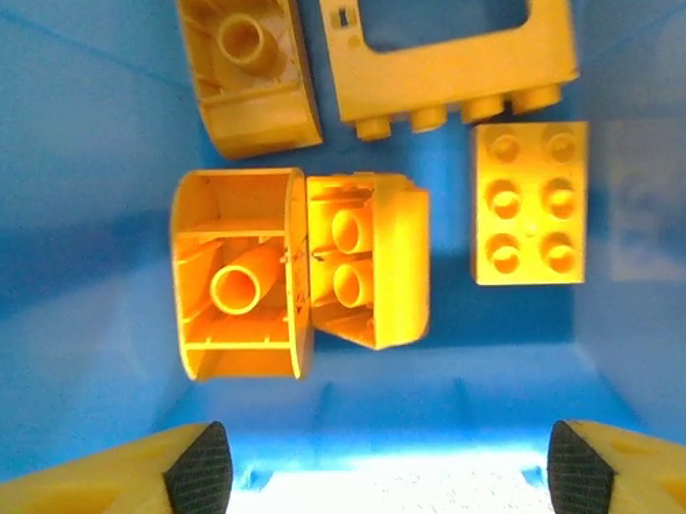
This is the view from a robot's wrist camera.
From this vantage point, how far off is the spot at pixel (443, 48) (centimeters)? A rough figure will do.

14 centimeters.

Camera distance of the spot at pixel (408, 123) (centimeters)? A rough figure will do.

17 centimeters.

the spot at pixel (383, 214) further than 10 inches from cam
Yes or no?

No.

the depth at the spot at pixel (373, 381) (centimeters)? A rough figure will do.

16 centimeters.

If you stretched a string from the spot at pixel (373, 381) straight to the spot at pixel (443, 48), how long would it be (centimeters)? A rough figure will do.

10 centimeters.

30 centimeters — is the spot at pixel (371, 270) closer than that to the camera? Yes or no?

Yes.

